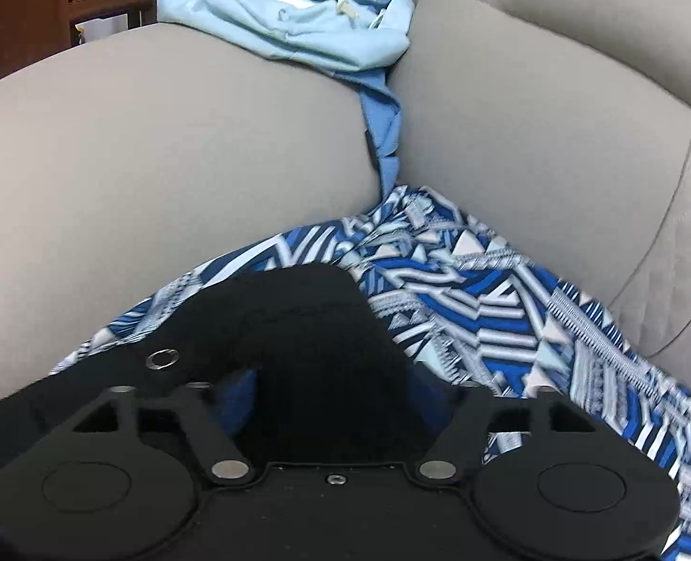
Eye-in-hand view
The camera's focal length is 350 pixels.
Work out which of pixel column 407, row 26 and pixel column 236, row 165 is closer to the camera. pixel column 236, row 165
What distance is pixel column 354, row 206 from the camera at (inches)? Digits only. 12.8
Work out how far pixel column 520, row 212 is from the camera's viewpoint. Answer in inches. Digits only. 11.8
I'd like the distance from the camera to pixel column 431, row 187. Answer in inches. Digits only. 13.7
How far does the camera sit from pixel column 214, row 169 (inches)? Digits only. 9.2
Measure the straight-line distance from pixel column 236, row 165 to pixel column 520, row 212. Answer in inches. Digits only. 10.0
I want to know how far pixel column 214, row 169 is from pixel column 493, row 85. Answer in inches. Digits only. 10.4
